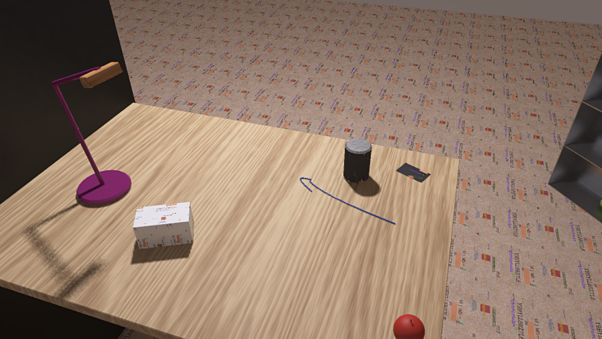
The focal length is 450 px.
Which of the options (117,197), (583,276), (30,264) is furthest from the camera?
(583,276)

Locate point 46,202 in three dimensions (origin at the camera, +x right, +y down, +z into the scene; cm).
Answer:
(-69.6, 9.1, 123.5)

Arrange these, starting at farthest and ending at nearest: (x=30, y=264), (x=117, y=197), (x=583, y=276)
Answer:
(x=583, y=276), (x=117, y=197), (x=30, y=264)

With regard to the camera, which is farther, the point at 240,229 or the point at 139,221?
the point at 240,229

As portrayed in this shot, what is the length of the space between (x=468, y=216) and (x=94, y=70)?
2038 mm

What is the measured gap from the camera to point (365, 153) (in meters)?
1.226

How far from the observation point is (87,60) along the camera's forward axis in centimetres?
143.3

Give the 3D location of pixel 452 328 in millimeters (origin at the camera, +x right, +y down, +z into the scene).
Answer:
(635, 666, 1896)

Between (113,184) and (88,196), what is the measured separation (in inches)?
2.85

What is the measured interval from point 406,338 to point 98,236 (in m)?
0.772

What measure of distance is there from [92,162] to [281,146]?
1.808 feet

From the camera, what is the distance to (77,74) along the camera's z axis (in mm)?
1036

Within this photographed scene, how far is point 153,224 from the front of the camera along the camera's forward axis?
1059mm

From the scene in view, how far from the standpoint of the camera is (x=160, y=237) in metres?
1.083

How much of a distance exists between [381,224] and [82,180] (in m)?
0.840

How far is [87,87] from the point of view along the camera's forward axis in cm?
97.3

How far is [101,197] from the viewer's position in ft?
4.013

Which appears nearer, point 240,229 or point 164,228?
point 164,228

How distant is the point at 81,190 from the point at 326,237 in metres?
0.688

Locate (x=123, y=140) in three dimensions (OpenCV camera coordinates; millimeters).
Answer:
(-581, -93, 1478)

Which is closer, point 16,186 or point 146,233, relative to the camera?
point 146,233

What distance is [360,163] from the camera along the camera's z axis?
4.077 feet

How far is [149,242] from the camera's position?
3.564 ft
